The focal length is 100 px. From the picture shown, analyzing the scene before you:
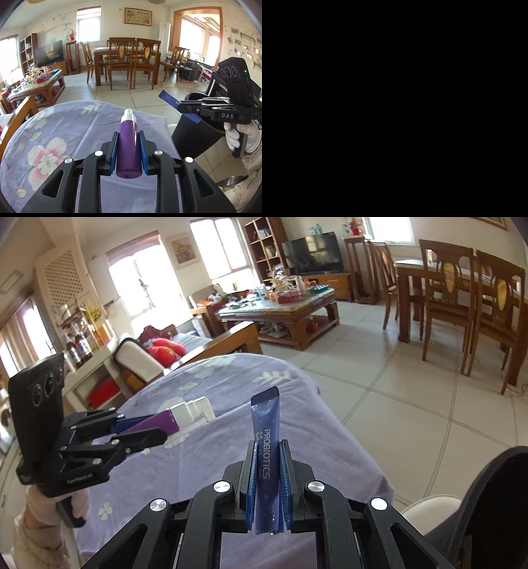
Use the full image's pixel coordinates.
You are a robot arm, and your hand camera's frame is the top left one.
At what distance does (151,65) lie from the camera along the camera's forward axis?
1831mm

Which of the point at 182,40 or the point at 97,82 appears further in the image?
the point at 182,40

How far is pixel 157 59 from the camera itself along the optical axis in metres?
1.674

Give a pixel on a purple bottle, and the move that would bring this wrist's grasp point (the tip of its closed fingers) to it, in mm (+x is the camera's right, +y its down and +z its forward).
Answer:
(129, 147), offset (1, 0, -42)

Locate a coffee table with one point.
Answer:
(36, 88)

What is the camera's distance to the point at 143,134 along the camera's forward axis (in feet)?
0.361

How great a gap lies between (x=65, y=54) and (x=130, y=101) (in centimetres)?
271.8

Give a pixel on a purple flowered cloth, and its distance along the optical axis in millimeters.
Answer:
(65, 131), 231 millimeters

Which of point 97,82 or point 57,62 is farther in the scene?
point 57,62

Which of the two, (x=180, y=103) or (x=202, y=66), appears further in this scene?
(x=202, y=66)

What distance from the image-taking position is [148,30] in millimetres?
2685

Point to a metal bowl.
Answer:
(229, 182)

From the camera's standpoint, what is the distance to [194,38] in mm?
2743

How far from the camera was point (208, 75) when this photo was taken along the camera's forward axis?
81.97 inches

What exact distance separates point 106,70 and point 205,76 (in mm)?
2736

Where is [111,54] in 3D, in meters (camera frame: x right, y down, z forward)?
(-0.316, -1.030, 1.681)

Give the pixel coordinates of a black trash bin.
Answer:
[193,139]

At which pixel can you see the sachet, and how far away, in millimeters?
[170, 101], 178 millimeters

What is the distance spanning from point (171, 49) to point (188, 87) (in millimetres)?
1671

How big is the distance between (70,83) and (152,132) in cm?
249.2

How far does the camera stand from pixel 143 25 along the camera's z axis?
255.1 cm

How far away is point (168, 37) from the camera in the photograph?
2610 millimetres

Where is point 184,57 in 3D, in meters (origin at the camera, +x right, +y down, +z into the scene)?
(1.538, -1.427, 2.185)
